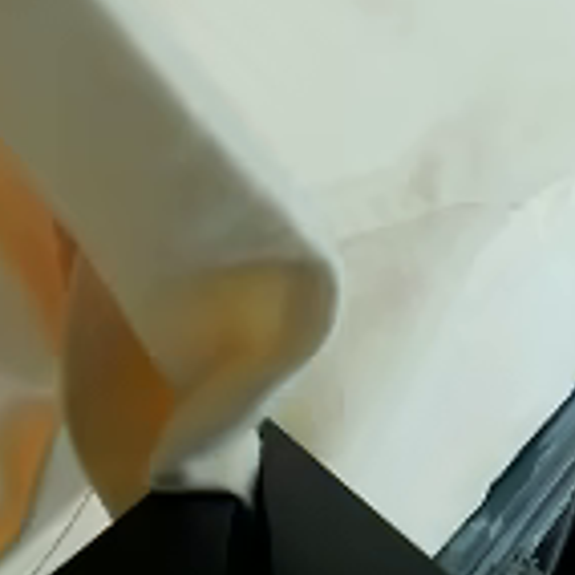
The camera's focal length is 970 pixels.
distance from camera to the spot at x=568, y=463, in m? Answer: 0.733 m
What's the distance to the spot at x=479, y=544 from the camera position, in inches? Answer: 25.1 in
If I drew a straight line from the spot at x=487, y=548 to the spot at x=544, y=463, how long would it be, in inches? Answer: 3.5 in
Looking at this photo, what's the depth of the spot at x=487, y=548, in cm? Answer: 65.6 cm
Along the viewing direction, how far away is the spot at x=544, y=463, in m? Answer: 0.710 m
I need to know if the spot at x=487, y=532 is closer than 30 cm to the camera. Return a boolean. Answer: false
